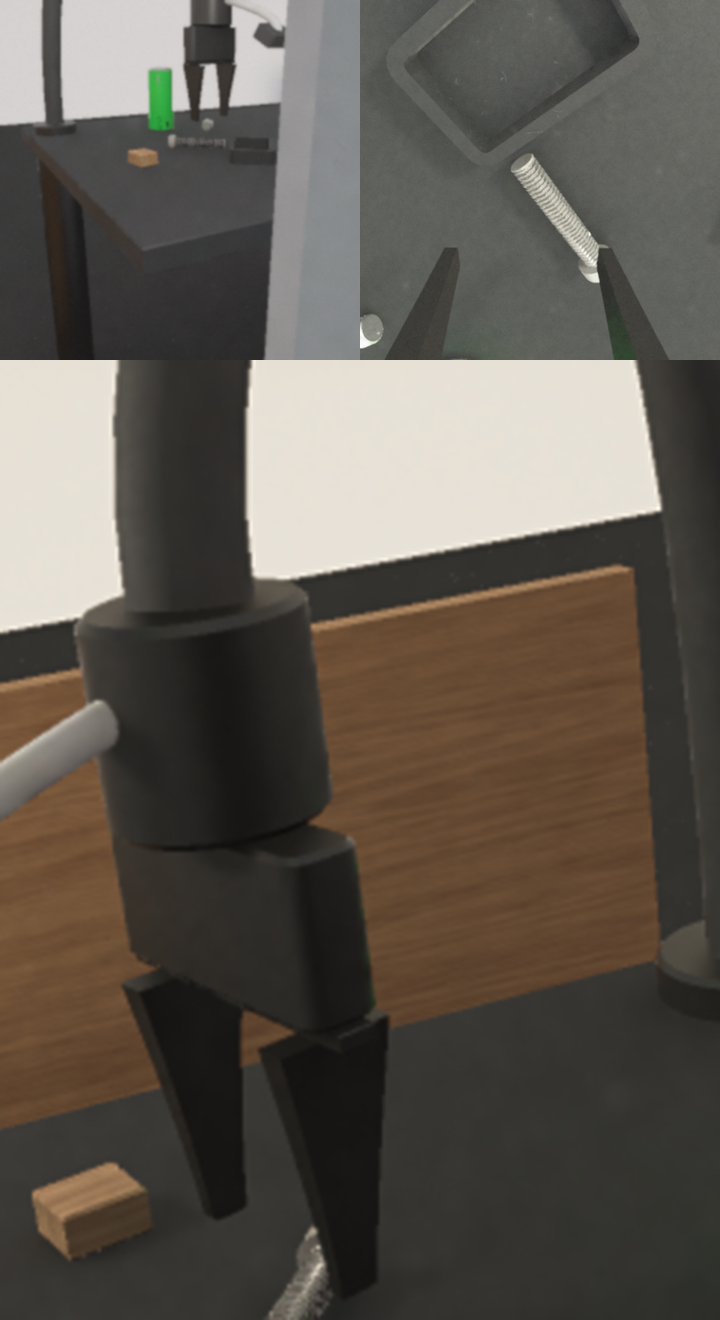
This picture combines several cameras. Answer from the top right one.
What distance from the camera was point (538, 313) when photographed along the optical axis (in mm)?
274

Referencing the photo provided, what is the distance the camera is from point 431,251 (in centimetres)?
23.7

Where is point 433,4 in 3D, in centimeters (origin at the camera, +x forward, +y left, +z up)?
(15.7, 5.1, 8.3)

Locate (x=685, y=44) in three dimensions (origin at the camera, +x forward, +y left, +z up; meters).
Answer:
(0.168, -0.073, 0.069)

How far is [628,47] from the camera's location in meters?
0.156

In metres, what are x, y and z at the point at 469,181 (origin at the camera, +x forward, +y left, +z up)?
(0.208, 0.044, -0.001)

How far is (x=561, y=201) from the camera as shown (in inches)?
7.75

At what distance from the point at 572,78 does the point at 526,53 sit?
27mm

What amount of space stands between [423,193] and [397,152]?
31mm

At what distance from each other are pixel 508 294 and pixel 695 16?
221 mm

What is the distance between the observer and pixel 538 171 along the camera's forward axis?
187mm

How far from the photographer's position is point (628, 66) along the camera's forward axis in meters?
0.151

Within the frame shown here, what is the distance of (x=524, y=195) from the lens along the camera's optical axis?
0.214 meters

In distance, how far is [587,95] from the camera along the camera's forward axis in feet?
0.518

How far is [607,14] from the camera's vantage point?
6.22 inches
